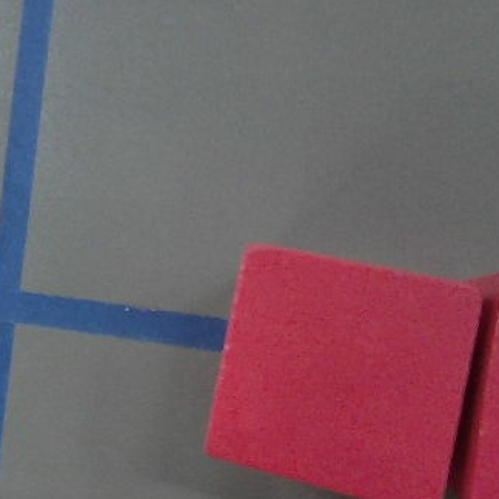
**Question:** What's the minimum gripper opening that fits around the block located at 345,361? Give it in cm.
**Answer:** 5.0

